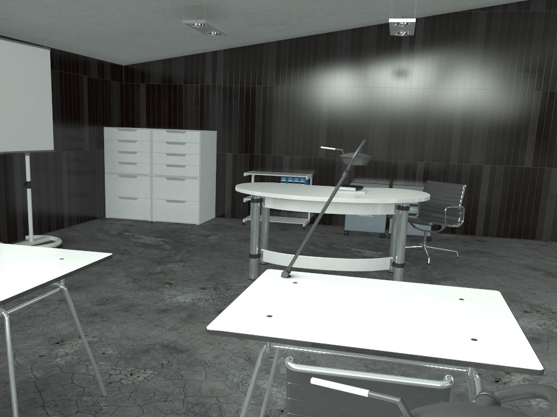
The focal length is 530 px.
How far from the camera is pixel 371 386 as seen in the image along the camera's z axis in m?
1.24

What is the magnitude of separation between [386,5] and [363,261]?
2977 mm

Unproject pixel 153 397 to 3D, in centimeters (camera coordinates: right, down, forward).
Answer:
(-57, 86, 242)

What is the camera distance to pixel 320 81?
6640 millimetres

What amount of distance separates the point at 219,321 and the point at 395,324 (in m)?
0.53

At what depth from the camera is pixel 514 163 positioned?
6.27m

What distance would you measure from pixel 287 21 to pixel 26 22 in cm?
257

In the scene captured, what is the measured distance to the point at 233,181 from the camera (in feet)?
23.2

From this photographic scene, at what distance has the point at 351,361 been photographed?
2863 millimetres

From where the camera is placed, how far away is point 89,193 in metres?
6.57

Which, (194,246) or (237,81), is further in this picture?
(237,81)

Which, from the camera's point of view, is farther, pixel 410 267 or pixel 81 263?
pixel 410 267

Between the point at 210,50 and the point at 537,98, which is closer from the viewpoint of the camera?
the point at 537,98

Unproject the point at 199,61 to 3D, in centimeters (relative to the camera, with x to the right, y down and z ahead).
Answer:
(-103, -192, 695)

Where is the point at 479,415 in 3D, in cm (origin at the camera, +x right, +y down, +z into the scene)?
(15, 16, 40)

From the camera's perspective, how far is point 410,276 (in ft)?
15.0

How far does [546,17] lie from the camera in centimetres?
599

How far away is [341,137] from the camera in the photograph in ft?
21.9

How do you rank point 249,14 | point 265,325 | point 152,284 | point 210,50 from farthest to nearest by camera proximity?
point 210,50 > point 249,14 > point 152,284 > point 265,325

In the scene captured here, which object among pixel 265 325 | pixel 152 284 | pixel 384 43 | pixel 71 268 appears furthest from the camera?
pixel 384 43

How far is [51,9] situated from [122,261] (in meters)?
2.20

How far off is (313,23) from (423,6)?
1202 mm

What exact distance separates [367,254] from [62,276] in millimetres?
3778
